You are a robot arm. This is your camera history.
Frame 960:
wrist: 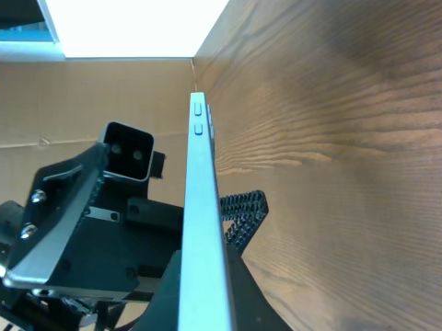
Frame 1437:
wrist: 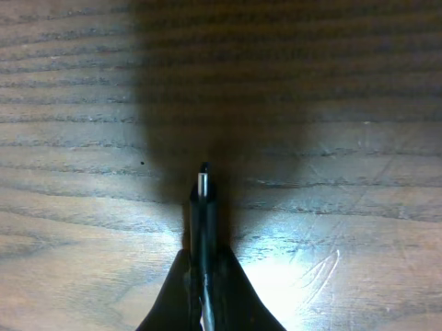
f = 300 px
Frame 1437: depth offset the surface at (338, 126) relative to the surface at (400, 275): -2.4cm
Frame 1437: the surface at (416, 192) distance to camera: 7.7cm
